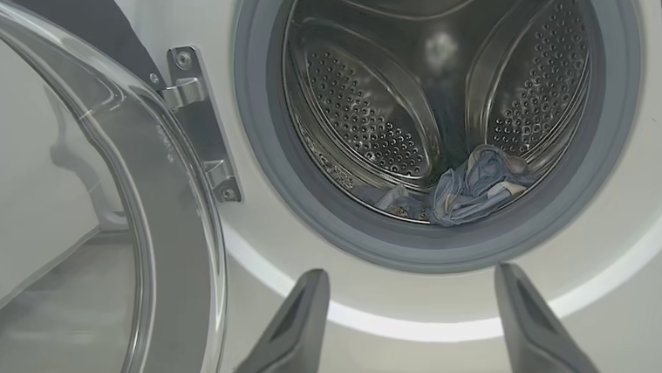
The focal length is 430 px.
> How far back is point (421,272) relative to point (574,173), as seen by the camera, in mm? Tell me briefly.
Around 80 mm deeper.
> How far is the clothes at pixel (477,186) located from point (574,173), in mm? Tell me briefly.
Looks like 88 mm.
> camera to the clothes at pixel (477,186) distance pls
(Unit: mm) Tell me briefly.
Looks like 401 mm.
